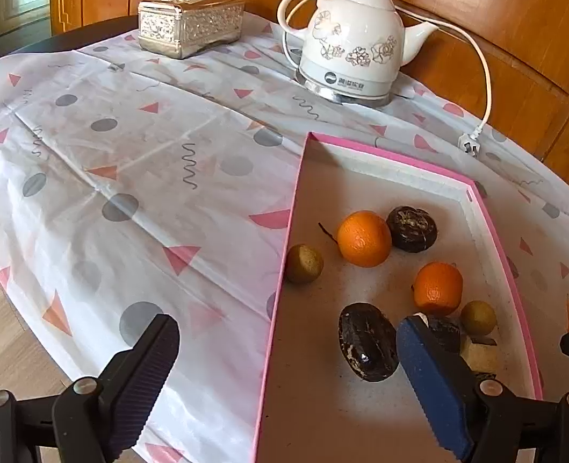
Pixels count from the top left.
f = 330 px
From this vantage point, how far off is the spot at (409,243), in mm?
About 247 millimetres.
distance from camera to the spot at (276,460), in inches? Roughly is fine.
About 6 inches.
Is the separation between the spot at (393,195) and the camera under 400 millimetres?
Yes.
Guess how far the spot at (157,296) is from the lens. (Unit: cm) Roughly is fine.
About 19 centimetres.
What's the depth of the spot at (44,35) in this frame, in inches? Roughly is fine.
About 83 inches.
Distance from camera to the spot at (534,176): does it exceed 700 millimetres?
No.
